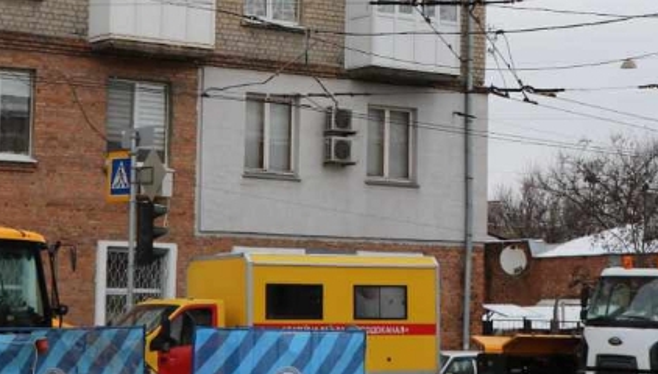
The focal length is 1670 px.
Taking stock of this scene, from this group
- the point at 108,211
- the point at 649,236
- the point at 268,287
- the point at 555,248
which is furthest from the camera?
the point at 555,248

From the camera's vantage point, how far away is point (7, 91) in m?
31.5

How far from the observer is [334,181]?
35244 millimetres

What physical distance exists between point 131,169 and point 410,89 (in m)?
15.6

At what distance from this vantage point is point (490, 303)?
64.6 meters

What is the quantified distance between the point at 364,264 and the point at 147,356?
4.27 metres

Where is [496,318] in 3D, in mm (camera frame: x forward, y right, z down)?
(44528, 4491, 3532)

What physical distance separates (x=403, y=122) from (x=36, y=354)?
1891 centimetres

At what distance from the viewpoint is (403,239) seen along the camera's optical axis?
3640 centimetres

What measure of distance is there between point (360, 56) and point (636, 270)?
11094mm

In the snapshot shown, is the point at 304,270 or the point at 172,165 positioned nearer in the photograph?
the point at 304,270

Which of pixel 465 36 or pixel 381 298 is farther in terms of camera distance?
pixel 465 36

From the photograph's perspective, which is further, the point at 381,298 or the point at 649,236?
the point at 649,236

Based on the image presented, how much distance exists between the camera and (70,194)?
32.0m

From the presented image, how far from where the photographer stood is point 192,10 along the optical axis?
107 ft

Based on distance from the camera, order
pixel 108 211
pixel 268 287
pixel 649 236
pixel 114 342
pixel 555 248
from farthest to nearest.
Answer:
1. pixel 555 248
2. pixel 649 236
3. pixel 108 211
4. pixel 268 287
5. pixel 114 342

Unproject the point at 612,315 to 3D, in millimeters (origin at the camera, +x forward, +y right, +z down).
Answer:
(25538, 4360, 1983)

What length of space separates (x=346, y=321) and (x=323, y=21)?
423 inches

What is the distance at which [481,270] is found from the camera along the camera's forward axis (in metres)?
37.8

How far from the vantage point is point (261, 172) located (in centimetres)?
3440

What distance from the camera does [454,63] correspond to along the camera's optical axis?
36.2m

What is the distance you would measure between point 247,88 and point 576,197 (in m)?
47.4

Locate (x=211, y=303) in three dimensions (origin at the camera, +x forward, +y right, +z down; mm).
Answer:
(24648, -1733, 1712)
